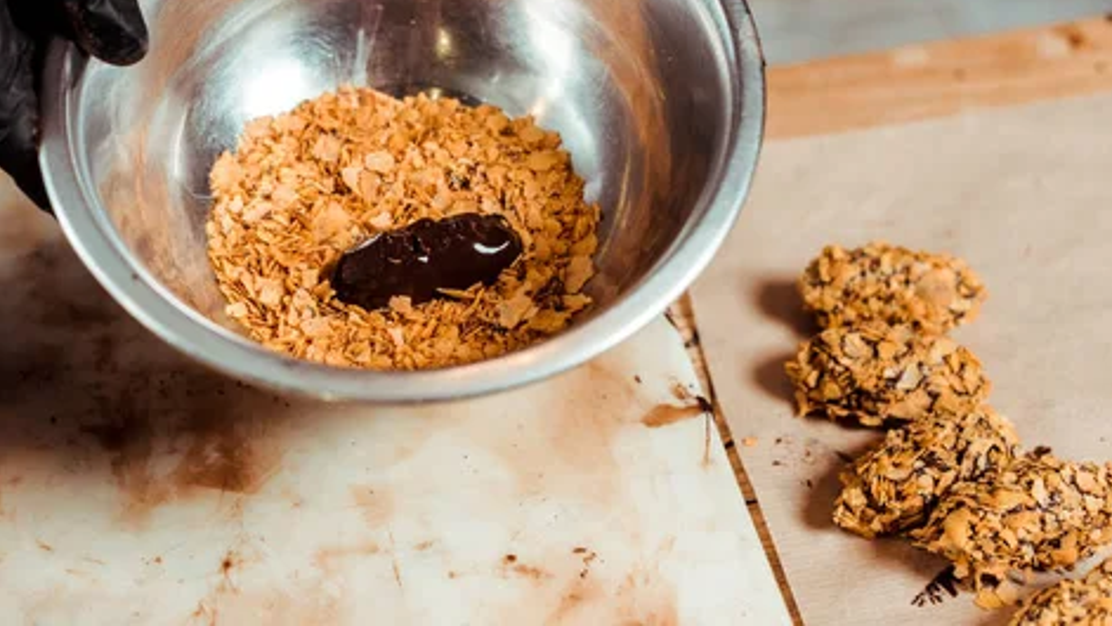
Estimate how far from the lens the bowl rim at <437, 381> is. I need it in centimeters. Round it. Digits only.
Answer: 69
